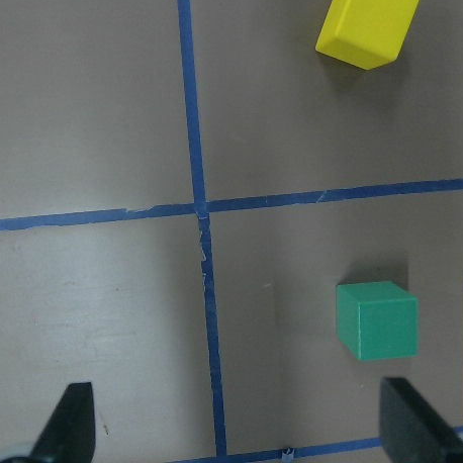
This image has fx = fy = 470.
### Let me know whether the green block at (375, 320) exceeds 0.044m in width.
yes

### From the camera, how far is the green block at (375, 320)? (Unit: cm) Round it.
~37cm

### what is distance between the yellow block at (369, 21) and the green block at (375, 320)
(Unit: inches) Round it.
~9in

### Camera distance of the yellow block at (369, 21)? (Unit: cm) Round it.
~33cm

